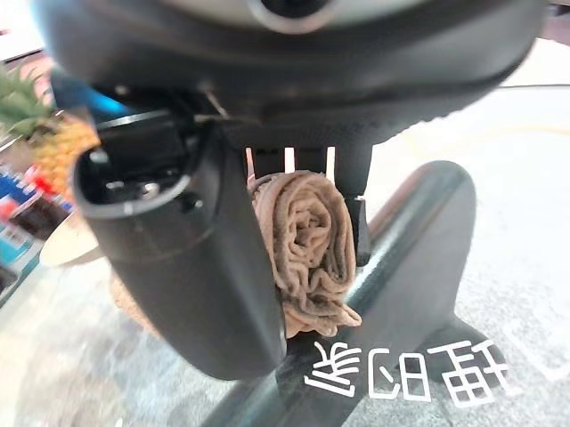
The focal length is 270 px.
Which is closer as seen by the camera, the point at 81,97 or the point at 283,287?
the point at 81,97

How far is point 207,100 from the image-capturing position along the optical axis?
0.056 meters

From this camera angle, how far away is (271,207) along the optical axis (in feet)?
0.300

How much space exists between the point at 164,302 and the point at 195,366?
0.030 meters

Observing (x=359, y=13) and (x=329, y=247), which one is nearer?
(x=359, y=13)

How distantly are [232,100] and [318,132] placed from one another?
0.022 metres

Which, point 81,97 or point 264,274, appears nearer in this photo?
point 81,97

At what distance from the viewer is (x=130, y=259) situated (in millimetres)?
61

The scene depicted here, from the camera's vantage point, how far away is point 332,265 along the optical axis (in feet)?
0.341

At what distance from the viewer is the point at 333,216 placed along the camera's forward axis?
101mm

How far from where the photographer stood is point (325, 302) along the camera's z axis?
0.107m

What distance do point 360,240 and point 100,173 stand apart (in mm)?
93

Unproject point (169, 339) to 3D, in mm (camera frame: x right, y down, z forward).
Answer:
(-32, 33, 77)

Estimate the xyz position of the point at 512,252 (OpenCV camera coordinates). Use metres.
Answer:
(0.426, 0.056, 0.499)

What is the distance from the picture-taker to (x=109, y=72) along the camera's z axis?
0.163 ft

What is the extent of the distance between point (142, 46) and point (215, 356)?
0.081m

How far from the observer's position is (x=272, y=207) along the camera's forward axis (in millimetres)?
92
